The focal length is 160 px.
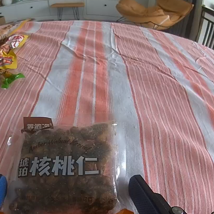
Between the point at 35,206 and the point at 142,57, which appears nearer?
the point at 35,206

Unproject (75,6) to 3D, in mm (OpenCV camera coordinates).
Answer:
(-354, -1477, 2003)

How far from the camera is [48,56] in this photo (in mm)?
241

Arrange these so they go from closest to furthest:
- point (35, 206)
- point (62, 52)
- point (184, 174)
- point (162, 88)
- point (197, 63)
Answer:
point (35, 206) < point (184, 174) < point (162, 88) < point (62, 52) < point (197, 63)

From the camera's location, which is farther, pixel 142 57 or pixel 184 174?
pixel 142 57

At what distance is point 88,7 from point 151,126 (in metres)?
2.539

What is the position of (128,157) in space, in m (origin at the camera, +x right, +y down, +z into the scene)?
(0.019, 0.041, 0.129)

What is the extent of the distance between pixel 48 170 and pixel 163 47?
1.123 feet

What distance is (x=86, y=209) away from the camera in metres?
0.086

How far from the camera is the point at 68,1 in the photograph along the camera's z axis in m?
2.075

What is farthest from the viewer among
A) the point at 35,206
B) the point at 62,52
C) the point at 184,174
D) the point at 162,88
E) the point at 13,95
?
the point at 62,52

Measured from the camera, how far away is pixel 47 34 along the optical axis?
32.5 cm

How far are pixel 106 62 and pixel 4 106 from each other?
154 millimetres

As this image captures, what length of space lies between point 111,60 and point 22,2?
278.4 cm

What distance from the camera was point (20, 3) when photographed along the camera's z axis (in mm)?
1990

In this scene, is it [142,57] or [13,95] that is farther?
[142,57]

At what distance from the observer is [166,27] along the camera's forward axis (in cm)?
156.5

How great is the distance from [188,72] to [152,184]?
0.739 ft

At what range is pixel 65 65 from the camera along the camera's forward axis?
0.221 metres

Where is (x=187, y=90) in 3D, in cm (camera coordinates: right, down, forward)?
(12.0, -2.8, 21.8)

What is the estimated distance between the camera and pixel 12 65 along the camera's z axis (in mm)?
211

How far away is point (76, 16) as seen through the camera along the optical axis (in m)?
2.227

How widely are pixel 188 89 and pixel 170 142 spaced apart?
11.4 cm
